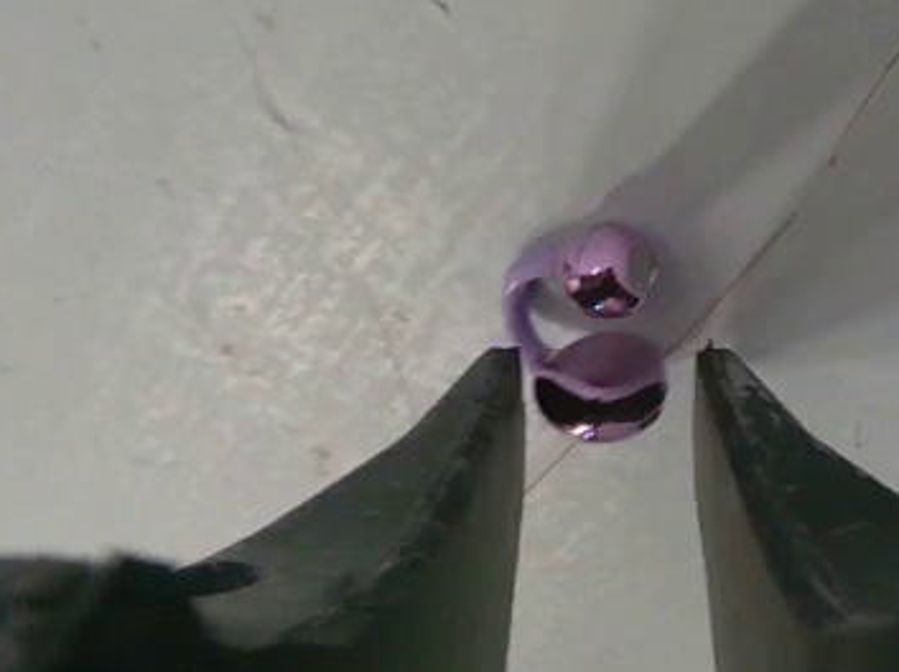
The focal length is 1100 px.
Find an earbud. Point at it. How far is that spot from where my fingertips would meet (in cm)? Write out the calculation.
Where the fingertips would meet: at (608, 367), depth ≈ 14.9 cm
Earbud: at (599, 375), depth ≈ 15.1 cm
Forward = object depth - fingertip depth = 15.1 - 14.9 = 0.2 cm
Right of the fingertips ≈ -0.1 cm
Down from the fingertips ≈ 0.1 cm
Straight-line distance = √(forward² + right² + down²) = √(0.2² + (-0.1)² + 0.1²) = 0.2 cm
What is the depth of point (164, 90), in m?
0.158
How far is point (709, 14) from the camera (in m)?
0.127
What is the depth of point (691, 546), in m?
0.178
